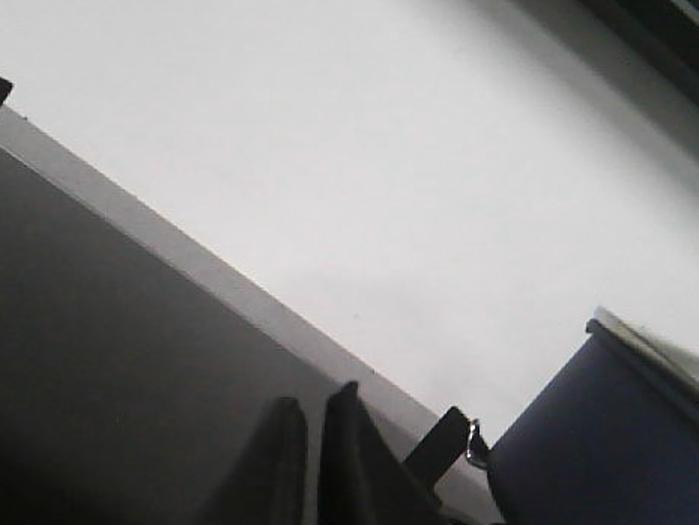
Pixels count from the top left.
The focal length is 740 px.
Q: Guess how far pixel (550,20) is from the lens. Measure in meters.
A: 0.533 meters
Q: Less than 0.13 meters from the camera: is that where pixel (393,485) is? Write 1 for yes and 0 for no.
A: 1
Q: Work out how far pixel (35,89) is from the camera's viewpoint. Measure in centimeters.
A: 52.0 centimeters
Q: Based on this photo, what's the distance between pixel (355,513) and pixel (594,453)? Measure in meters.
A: 0.235 meters
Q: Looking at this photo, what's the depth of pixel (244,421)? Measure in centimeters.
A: 37.4 centimeters
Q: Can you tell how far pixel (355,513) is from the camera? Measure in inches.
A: 3.1 inches
